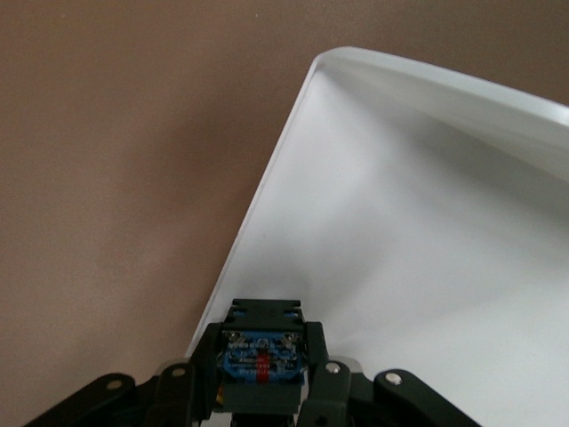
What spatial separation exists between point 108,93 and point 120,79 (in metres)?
0.016

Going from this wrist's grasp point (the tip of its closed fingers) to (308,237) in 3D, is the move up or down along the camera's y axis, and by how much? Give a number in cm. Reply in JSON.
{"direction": "up", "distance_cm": 4.7}

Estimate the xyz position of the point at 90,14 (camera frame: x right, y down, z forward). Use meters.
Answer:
(-0.154, -0.157, 0.267)

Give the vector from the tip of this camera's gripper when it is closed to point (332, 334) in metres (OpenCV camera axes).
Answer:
(0.037, 0.009, 0.033)

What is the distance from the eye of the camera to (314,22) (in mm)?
265

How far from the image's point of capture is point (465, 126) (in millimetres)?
156

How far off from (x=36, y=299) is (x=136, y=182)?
15.4 centimetres

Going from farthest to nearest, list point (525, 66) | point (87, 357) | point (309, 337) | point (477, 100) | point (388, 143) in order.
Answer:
point (87, 357), point (525, 66), point (388, 143), point (309, 337), point (477, 100)

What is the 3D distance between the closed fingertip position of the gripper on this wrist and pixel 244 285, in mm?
36

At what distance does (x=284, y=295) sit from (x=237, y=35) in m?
0.204

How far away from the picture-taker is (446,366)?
0.187 metres

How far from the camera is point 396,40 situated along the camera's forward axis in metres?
0.266

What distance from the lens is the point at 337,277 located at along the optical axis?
0.194m

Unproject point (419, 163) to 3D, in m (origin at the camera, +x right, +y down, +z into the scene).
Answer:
(0.069, -0.027, 0.177)

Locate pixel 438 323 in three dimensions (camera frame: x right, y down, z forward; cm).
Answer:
(8.3, 5.9, 18.6)

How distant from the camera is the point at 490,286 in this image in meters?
0.179

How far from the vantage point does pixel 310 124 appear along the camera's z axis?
177 mm

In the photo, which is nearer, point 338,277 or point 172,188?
point 338,277

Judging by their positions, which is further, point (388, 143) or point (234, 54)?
point (234, 54)

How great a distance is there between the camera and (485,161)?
166mm

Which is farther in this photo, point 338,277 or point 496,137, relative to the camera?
point 338,277

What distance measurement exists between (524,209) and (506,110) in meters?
0.077

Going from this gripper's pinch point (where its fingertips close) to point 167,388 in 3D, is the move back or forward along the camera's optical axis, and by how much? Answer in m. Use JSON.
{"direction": "back", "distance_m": 0.057}

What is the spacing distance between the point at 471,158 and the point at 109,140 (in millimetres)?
271

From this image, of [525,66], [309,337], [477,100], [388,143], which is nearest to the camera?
[477,100]

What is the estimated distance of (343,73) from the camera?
0.525 ft

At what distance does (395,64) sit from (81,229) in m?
0.295
